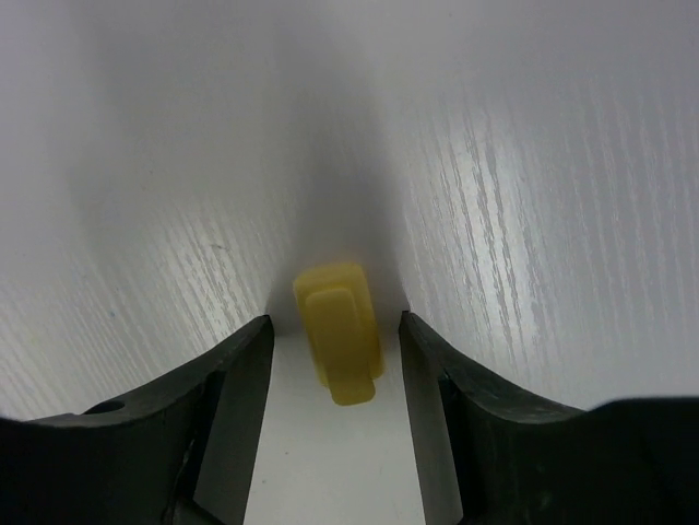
Relative to the camera, pixel column 453, row 338 sits at a depth of 14.9 centimeters.
Relative to the camera, pixel column 44, row 161 sits at a depth of 13.4 centimeters.
Relative to the camera, pixel column 306, row 480 sits at a depth of 17.0 centimeters.
Relative to the camera, pixel column 102, row 217 sits at a depth of 13.9 centimeters.
Relative to the camera, pixel column 346, row 33 sits at a depth of 12.1 centimeters.
Relative to the camera, pixel column 52, row 165 sits at a depth of 13.4 centimeters.
The distance between the lens and pixel column 626, row 70 is 12.2 centimeters.
The estimated distance from pixel column 626, row 70 to pixel column 102, row 217 is 16.5 centimeters.
